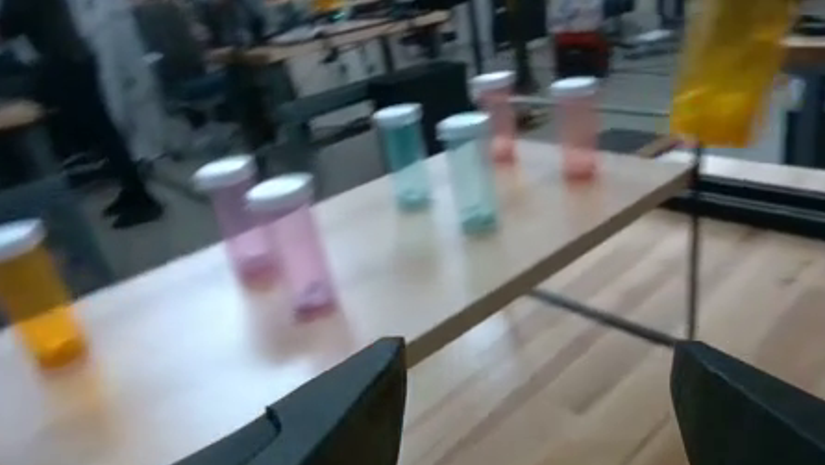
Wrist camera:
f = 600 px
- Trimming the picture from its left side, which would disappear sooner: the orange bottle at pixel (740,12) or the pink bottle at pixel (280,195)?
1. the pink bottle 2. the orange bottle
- 1
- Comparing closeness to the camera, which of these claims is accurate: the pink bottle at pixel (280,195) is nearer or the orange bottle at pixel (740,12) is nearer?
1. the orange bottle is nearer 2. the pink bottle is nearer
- 1
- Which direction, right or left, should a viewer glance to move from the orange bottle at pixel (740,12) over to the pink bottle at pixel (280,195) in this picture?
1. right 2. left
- 2
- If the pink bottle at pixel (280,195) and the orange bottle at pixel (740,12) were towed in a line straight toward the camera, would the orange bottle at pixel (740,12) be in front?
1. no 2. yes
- 2
